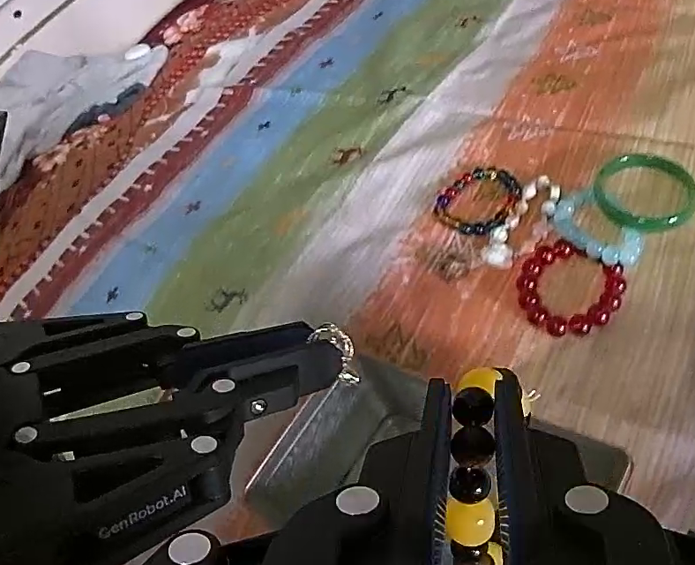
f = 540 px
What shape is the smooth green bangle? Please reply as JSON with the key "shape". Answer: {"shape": "ring"}
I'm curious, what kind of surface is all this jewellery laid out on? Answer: A colourful striped cloth
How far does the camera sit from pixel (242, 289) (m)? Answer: 0.405 m
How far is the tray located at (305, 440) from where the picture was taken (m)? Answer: 0.244 m
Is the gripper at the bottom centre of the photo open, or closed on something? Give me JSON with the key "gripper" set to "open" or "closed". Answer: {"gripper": "closed"}
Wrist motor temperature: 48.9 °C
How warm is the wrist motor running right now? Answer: 48.9 °C
